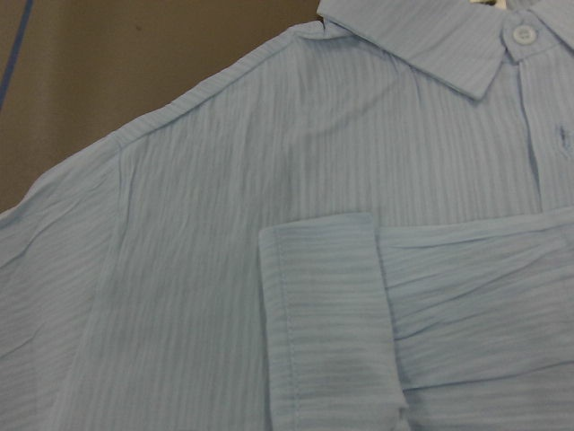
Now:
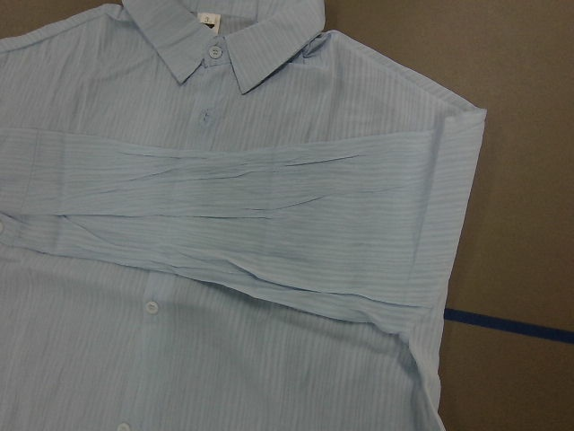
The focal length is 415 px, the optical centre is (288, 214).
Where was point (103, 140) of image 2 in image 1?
[363, 233]
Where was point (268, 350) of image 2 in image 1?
out of view
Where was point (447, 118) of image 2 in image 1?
out of view
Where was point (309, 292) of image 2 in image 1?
out of view
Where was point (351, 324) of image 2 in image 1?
out of view
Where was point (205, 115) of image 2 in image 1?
[562, 137]
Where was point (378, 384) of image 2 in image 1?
out of view
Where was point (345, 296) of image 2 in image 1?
out of view
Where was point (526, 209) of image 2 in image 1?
out of view
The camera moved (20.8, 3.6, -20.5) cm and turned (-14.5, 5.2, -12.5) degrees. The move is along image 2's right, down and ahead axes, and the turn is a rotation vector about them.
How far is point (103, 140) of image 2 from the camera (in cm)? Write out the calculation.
In image 1: (363, 233)
Lens distortion: small
Corrected for the turn = (363, 233) rotated by (14.5, -5.2, 12.5) degrees = (331, 140)
Parallax in x = 331 - 103 = 228 px
Pixels from centre = 331 - 288 = 43 px
Depth = (focal length * move right - pixels from centre * move ahead) / parallax = (415 * 20.8 - 43 * (-20.5)) / 228 = (8632 - (-881.5)) / 228 = 9513.5 / 228 = 41.7 cm
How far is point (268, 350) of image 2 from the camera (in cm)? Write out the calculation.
In image 1: out of view, so can't triangulate
Estimated depth ~ 36.1 cm
